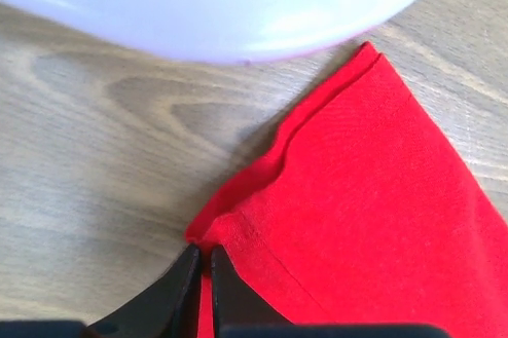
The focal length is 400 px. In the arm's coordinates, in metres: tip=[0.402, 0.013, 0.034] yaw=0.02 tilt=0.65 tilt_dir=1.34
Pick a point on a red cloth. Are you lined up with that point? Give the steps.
Red cloth: pixel (361, 222)
Going straight down, the gripper lands at: (200, 241)
Gap right in the image ≈ 0.068 m
Gap up in the image ≈ 0.005 m
Image right, in the arm's axes = (cos(yaw), sin(yaw)) = (cos(0.02), sin(0.02)) = (1.000, 0.020)
Image up, in the arm's axes = (-sin(yaw), cos(yaw)) = (-0.020, 1.000)
Move = gap right × image right + gap up × image up = 0.068 × (1.000, 0.020) + 0.005 × (-0.020, 1.000) = (0.068, 0.006) m
Target = tip + move = (0.402, 0.013) + (0.068, 0.006) = (0.470, 0.019) m
Length of the move = √(0.068² + 0.006²) = 0.068 m
Lined up (within 0.02 m)? 0.068 ≥ 0.02, so no
